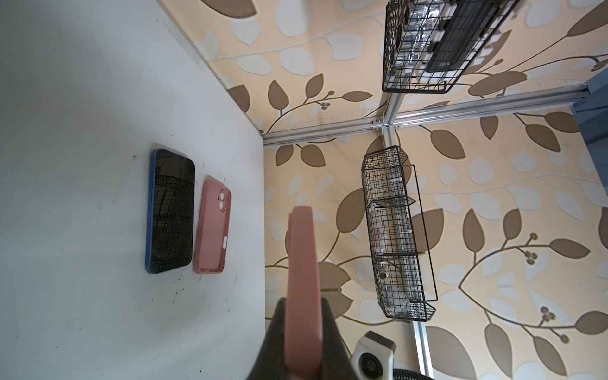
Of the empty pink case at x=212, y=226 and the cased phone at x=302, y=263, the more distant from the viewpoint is the empty pink case.
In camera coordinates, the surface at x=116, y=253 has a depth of 9 inches.
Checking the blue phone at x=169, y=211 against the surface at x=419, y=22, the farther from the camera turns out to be the blue phone at x=169, y=211.
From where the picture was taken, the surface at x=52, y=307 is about 7 inches away.
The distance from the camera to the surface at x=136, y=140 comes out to 10 inches.
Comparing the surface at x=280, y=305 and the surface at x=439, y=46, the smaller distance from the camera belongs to the surface at x=280, y=305.
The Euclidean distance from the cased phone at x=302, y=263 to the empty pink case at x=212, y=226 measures 13 inches.
